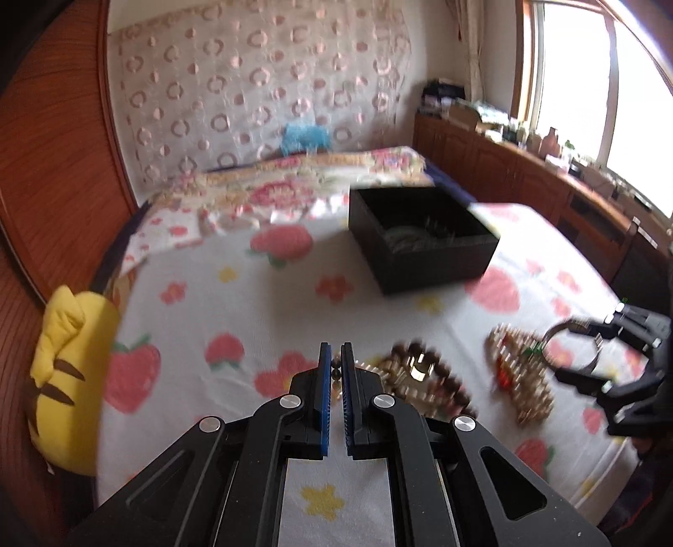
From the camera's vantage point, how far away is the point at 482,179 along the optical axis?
1394 millimetres

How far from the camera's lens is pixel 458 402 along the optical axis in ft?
0.519

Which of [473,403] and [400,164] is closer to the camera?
[473,403]

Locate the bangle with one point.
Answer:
[572,345]

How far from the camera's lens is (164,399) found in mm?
161

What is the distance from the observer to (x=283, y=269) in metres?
0.267

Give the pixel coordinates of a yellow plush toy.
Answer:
[72,370]

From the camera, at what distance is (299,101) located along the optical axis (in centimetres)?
158.0

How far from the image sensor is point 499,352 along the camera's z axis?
0.189 meters

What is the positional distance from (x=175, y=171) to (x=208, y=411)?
2.119m

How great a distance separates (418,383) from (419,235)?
0.170 metres

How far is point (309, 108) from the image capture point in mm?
1639

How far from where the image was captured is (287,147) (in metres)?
1.740

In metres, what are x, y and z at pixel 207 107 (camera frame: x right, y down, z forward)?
(-0.928, -1.296, 1.369)

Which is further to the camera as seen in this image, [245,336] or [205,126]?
[205,126]

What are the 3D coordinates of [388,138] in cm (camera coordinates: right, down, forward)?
(44.5, -125.6, 191.8)

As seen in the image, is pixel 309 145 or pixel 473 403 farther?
pixel 309 145

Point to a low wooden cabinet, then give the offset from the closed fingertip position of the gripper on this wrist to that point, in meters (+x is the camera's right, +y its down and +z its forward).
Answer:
(547, 181), offset (1.098, -0.578, 0.794)

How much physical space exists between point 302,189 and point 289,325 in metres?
0.934

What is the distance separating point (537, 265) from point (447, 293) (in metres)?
0.175
